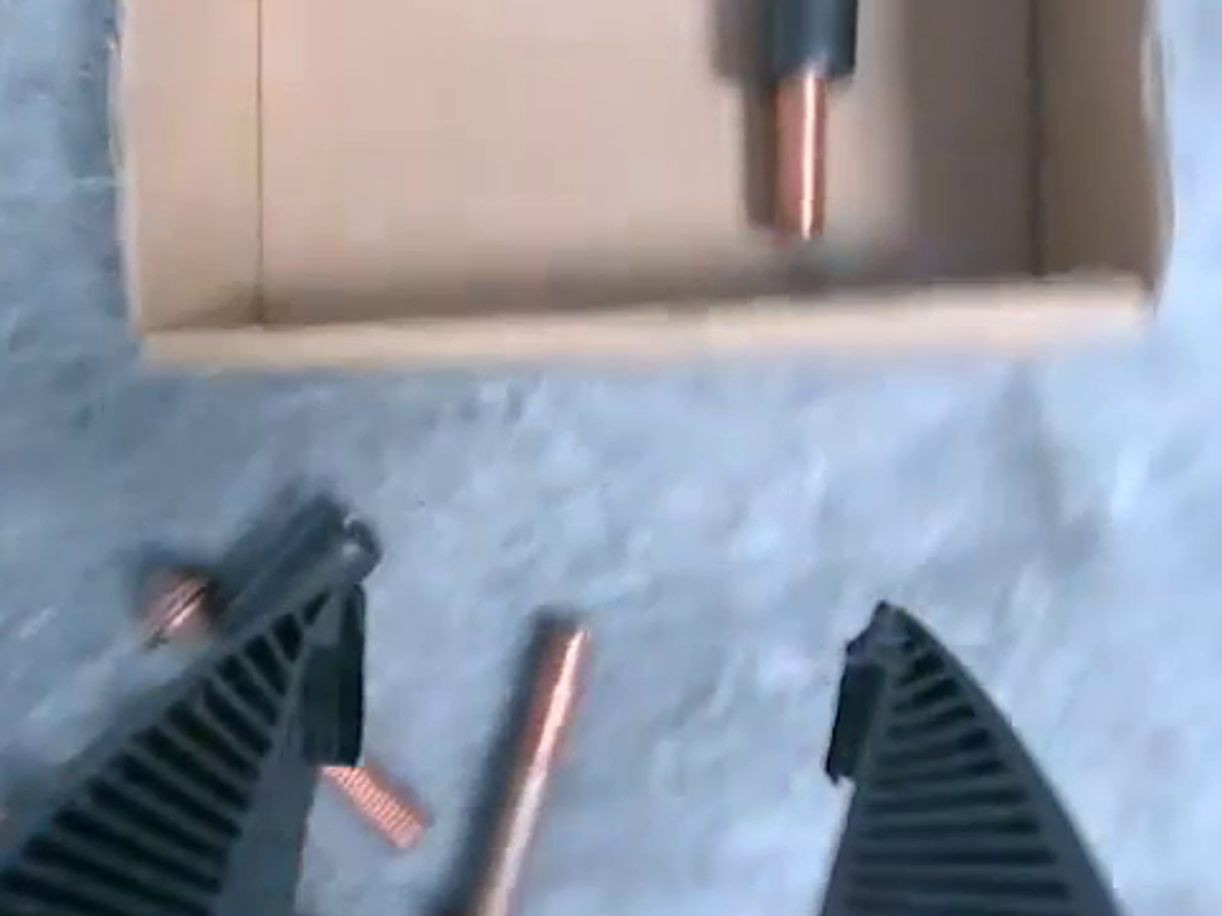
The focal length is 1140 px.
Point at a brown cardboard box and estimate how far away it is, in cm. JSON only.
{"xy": [438, 125], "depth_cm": 23.5}
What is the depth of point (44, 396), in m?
0.260
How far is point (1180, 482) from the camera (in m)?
0.197
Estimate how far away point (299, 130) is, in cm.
24.3
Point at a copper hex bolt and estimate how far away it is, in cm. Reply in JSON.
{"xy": [180, 606], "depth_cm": 24.4}
